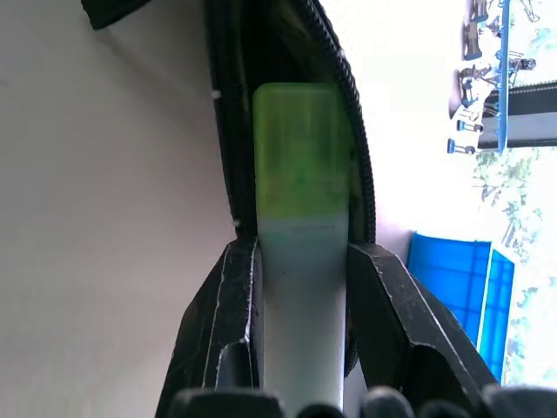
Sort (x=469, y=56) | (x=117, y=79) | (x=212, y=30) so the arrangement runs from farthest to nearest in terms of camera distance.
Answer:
(x=469, y=56)
(x=117, y=79)
(x=212, y=30)

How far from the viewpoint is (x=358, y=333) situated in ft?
0.267

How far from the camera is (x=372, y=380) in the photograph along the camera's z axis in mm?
69

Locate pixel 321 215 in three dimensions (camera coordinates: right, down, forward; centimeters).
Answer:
(1.2, 0.2, 9.0)

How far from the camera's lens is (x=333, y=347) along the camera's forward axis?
0.323 feet

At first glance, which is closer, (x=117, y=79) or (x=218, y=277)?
(x=218, y=277)

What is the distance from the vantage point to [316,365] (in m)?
0.098

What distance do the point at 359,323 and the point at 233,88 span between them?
0.220 feet

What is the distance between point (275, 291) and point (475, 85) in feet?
1.769

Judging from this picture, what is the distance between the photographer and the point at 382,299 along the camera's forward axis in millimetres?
67

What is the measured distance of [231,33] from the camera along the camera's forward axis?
8.5 centimetres

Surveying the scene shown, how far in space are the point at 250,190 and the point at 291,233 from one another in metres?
0.018

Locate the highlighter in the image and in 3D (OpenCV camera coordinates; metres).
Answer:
(299, 165), at (0.006, -0.011, 0.088)

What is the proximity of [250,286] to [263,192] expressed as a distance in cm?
2.9

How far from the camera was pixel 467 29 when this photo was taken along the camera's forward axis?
0.499m

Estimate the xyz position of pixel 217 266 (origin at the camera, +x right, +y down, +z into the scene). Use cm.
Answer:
(-1.3, 1.3, 7.8)

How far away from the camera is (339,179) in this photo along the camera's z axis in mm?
90

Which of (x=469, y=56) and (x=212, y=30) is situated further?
(x=469, y=56)
